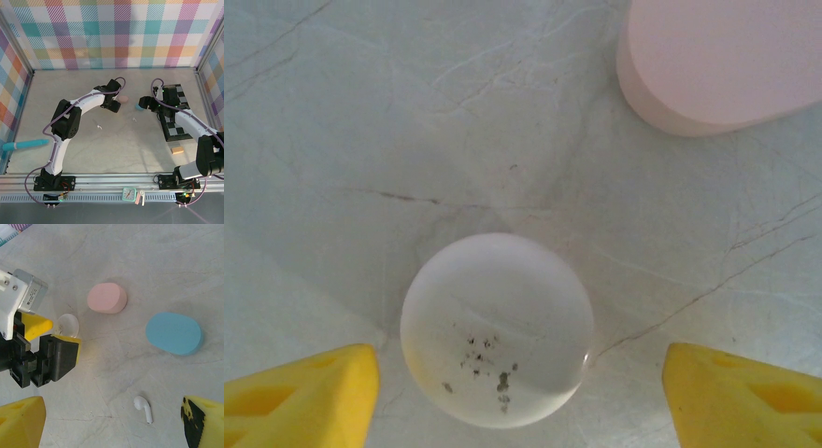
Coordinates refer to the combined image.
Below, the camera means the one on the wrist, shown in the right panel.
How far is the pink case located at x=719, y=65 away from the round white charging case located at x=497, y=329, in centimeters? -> 7.3
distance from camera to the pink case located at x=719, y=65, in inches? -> 2.9
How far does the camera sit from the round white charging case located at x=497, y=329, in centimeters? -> 8.6
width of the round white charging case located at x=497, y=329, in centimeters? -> 4.8
